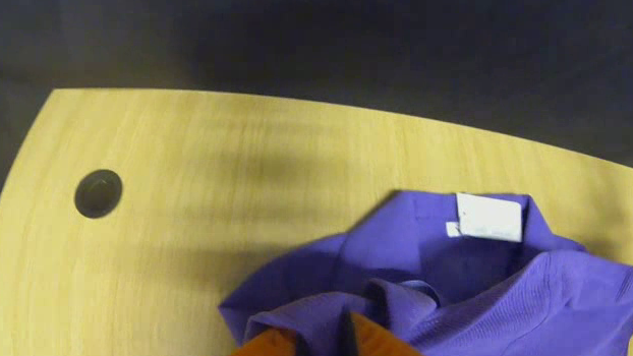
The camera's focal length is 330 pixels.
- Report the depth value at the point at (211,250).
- About 0.272 meters.
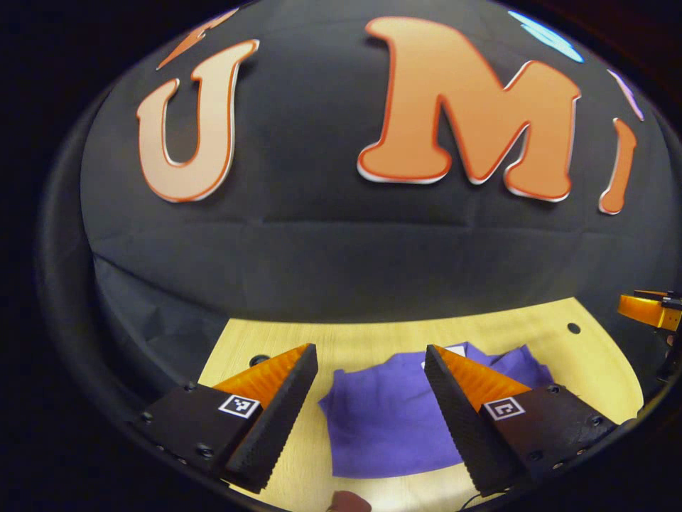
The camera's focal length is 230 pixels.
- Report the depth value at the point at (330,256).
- About 0.374 meters.
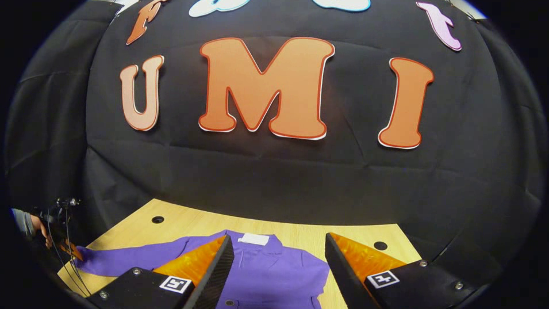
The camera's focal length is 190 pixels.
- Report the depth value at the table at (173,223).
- About 0.582 meters.
